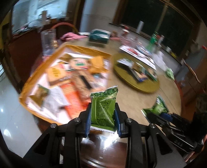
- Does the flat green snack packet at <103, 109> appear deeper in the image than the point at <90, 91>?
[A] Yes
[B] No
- [B] No
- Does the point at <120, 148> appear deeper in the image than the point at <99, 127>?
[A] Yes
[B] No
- [A] Yes
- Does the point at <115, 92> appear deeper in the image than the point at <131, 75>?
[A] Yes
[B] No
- [B] No
